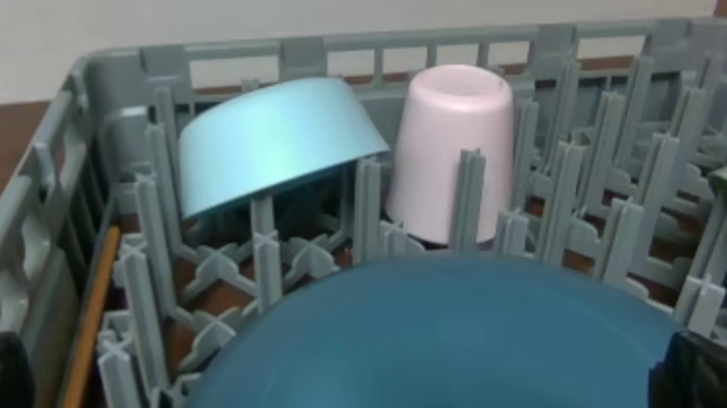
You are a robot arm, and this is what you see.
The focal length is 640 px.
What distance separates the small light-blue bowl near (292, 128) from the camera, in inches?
~12.0 inches
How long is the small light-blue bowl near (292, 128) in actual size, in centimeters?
~9.6 centimeters
